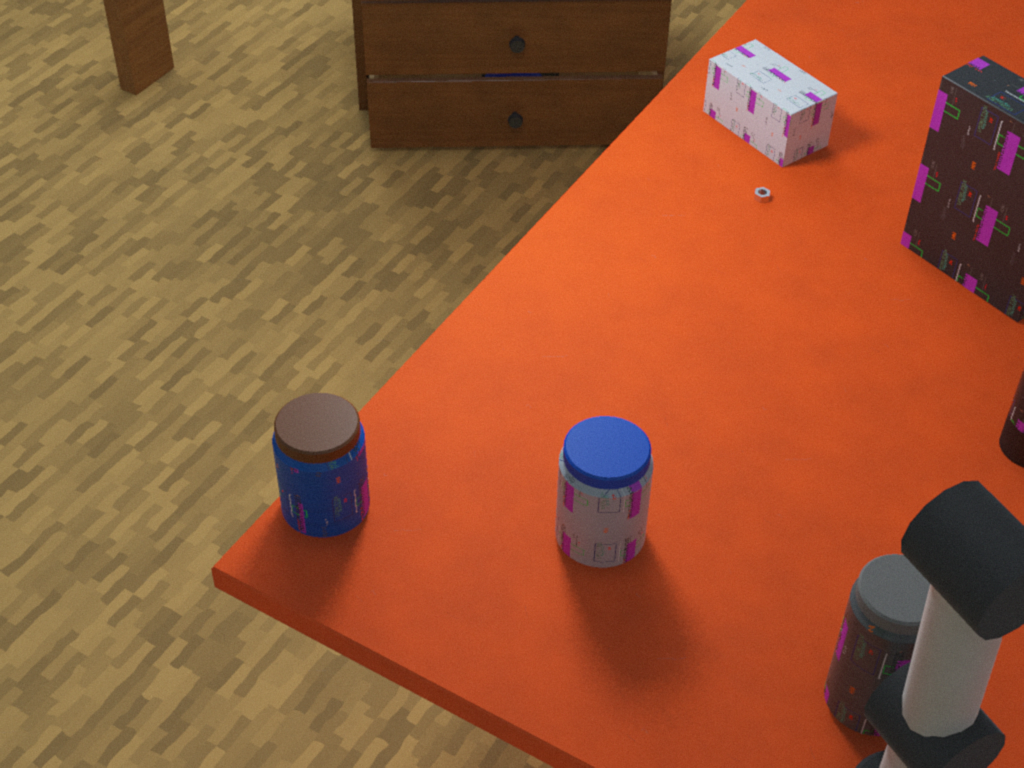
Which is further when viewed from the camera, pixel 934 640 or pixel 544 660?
pixel 544 660

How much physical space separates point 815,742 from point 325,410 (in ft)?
1.599

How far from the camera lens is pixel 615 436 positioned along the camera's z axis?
128.6 cm

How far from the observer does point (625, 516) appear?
1.286m

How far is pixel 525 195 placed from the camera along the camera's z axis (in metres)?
2.701

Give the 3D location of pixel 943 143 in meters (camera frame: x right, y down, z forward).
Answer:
(0.434, -0.242, 1.542)

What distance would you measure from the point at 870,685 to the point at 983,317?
544 mm

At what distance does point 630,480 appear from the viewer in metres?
1.261

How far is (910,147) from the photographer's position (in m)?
1.780

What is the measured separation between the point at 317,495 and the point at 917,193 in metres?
0.721

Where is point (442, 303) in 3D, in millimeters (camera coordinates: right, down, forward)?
(-113, -131, 2497)

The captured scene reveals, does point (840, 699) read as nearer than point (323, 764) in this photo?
Yes

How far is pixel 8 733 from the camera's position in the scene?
1.917m

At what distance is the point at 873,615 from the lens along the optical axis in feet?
3.693

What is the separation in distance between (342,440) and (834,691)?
0.449m

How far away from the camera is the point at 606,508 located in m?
1.274

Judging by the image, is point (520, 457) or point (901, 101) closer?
point (520, 457)
